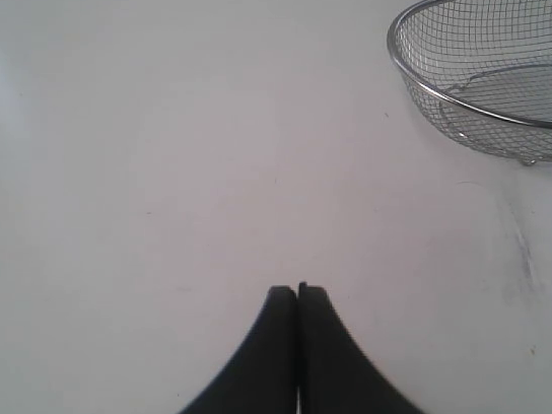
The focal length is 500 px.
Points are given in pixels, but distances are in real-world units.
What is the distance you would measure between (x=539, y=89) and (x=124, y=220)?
348 millimetres

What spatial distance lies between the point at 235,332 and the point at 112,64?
1.042 feet

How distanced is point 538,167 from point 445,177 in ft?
0.230

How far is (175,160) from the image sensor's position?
365mm

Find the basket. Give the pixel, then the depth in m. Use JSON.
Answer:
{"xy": [514, 65], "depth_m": 0.438}

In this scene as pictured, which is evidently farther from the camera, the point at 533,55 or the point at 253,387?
the point at 533,55

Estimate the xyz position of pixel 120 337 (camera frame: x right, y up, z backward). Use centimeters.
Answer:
(-7.9, -6.6, -25.9)

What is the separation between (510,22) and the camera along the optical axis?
44.4 cm

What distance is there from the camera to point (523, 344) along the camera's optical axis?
25.6 centimetres

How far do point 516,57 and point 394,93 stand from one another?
11.8 cm

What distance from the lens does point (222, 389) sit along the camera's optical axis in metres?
0.077

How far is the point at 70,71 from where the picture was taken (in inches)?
18.08

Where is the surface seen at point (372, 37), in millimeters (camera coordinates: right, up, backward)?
(101, 177, -514)

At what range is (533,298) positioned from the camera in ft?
0.906

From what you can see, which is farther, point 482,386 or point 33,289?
point 33,289

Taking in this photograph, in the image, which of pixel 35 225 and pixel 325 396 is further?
pixel 35 225

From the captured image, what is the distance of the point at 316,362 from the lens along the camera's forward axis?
0.278ft

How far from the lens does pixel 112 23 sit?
1.752ft
